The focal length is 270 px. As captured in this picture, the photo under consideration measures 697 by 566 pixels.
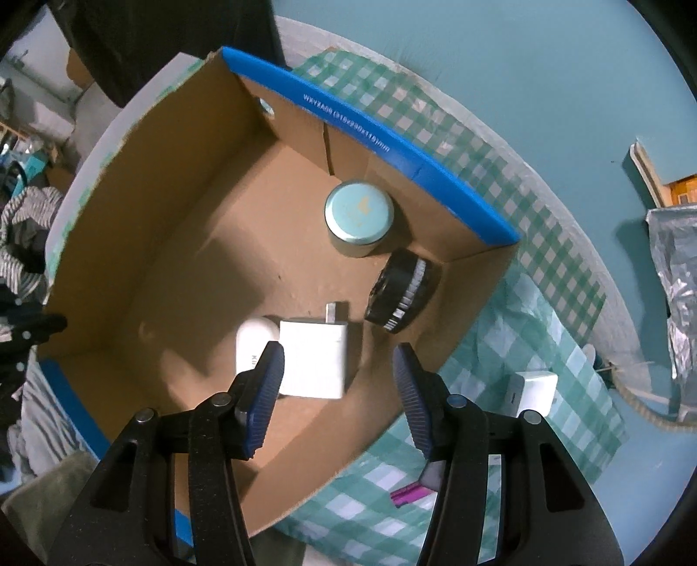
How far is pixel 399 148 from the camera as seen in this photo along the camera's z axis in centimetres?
11.8

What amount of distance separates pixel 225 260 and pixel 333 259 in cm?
9.6

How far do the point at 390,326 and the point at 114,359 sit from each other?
292 millimetres

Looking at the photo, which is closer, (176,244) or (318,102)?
(318,102)

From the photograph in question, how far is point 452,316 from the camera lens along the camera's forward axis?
135mm

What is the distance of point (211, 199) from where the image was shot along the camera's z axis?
0.226 metres

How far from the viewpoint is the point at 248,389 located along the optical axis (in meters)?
0.082

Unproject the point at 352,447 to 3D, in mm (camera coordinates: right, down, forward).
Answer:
(8, 85, 118)

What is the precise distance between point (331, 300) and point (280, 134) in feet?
0.507

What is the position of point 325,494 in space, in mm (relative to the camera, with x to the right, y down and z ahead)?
(-13, 219, 212)

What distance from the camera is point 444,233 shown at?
0.167m

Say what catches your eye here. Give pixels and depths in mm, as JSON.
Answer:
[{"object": "green tin", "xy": [360, 218], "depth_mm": 160}, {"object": "white charger", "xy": [312, 358], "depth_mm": 192}, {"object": "cardboard box", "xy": [144, 244], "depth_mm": 198}]

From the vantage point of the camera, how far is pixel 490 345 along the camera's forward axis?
8.53 inches

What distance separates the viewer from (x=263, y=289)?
22.2 centimetres

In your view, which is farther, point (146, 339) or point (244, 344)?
point (146, 339)

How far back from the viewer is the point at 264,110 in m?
0.186

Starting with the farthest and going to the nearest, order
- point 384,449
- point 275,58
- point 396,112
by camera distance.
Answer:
point 275,58, point 396,112, point 384,449

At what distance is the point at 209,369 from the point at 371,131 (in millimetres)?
230
